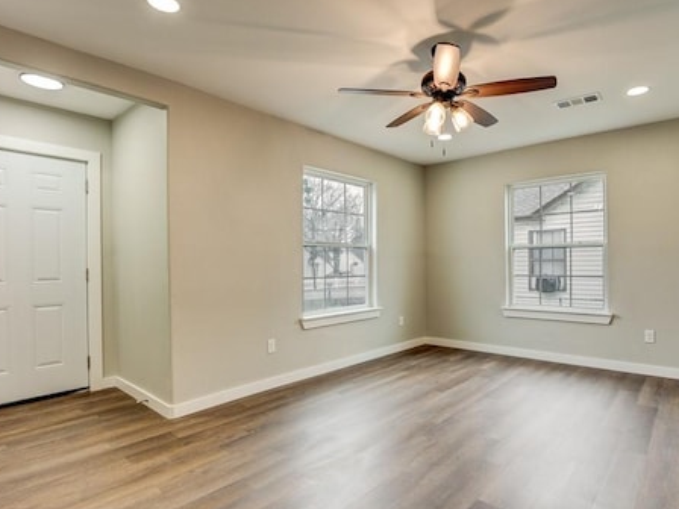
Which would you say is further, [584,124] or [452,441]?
[584,124]

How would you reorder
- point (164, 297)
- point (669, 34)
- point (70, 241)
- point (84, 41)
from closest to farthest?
point (669, 34) < point (84, 41) < point (164, 297) < point (70, 241)

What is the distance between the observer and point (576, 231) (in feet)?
14.6

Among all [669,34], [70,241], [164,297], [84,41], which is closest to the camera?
[669,34]

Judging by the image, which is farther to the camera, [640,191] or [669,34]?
[640,191]

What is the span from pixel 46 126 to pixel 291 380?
3150 mm

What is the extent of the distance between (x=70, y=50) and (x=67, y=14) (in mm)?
433

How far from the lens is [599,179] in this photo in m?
4.31

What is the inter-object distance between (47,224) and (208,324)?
1.77m

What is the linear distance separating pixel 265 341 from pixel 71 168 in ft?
7.79

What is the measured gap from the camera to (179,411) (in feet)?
11.0

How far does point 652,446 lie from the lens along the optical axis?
7.87 ft

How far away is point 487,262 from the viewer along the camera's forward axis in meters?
5.15

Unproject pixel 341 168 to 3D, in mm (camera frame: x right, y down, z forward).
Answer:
(53, -954, 4738)

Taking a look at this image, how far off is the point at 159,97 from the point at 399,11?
6.42 feet

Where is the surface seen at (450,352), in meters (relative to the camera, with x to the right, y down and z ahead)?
(1.46, 1.26, 5.23)

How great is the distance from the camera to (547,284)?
4.69 meters

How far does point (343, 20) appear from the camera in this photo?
2426 mm

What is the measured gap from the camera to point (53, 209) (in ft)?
13.4

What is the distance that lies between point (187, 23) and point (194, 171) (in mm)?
1201

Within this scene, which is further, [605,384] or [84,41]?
[605,384]

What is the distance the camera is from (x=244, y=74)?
3217mm

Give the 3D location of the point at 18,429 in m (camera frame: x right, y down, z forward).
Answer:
(-2.26, 1.26, 3.26)
